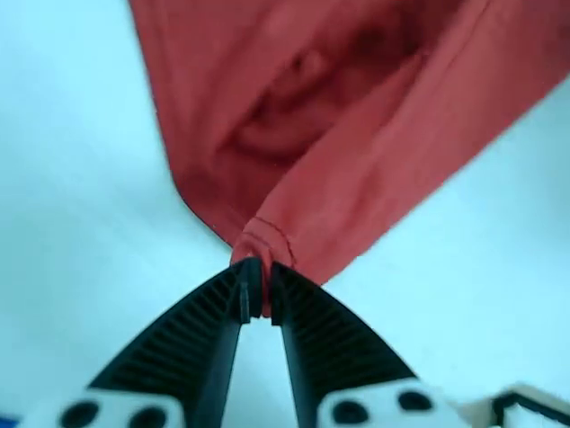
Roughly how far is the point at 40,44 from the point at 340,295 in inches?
8.76

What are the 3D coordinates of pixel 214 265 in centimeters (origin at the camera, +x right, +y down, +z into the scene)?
(-4.4, 3.2, 25.0)

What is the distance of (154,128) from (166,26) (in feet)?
0.175

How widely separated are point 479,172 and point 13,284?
29.3cm

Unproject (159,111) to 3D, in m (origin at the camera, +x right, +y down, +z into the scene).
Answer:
(-0.069, -0.056, 0.223)

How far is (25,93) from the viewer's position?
0.229 meters

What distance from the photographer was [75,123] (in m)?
0.231

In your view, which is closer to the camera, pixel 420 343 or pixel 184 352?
pixel 184 352

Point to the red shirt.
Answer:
(357, 132)

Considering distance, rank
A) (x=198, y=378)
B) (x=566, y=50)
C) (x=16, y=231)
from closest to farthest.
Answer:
(x=198, y=378) → (x=566, y=50) → (x=16, y=231)

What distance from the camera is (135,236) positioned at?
248mm

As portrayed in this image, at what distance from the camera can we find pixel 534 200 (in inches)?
8.90

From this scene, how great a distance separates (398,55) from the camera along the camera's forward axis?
8.09 inches

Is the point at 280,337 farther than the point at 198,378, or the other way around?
the point at 280,337

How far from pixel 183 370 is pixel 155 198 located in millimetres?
169

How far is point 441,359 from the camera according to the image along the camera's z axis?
10.26 inches

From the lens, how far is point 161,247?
0.817ft

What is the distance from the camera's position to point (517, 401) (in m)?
0.264
